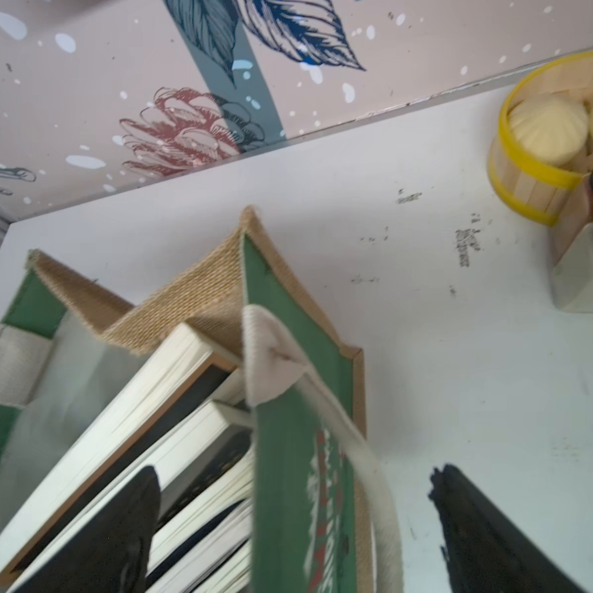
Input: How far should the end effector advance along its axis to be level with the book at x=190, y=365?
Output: 0.074 meters
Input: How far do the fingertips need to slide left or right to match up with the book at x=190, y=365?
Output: Left: 0.056 meters
